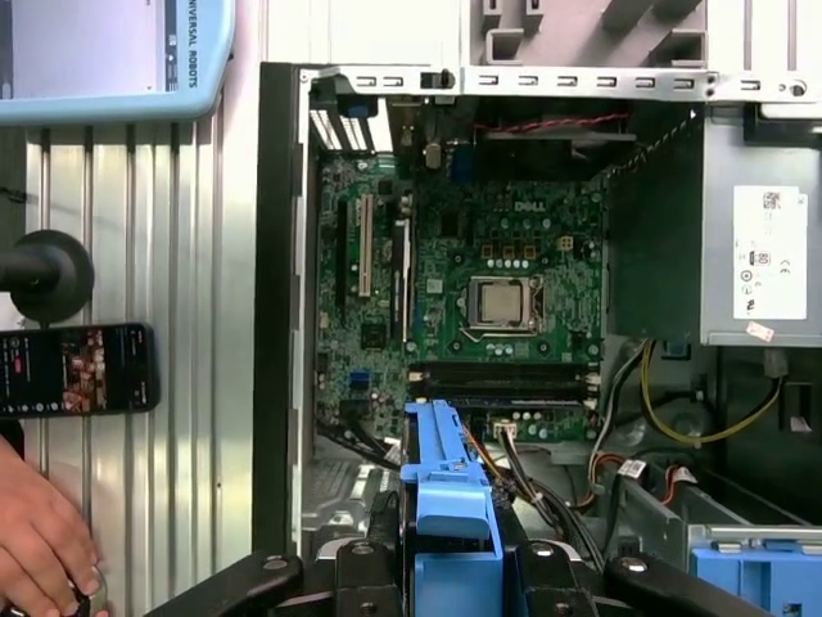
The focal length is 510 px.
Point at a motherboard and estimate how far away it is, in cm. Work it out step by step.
Location: (460, 289)
Endpoints: (319, 292), (601, 304)
Apparent size = √((601 − 319)² + (304 − 292)²) = 282 px
Real size ≈ 24.3 cm
Distance from the camera = focal length × real size ÷ apparent size = 510 × 24.3 ÷ 282 = 43.9 cm
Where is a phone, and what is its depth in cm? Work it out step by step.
Location: (86, 369)
Endpoints: (75, 326), (80, 413)
Apparent size = √((80 − 75)² + (413 − 326)²) = 87 px
Real size ≈ 7.7 cm
Distance from the camera = focal length × real size ÷ apparent size = 510 × 7.7 ÷ 87 = 45.1 cm
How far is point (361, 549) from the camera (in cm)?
10.9
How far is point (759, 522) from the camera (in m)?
0.314
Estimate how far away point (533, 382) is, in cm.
43.2
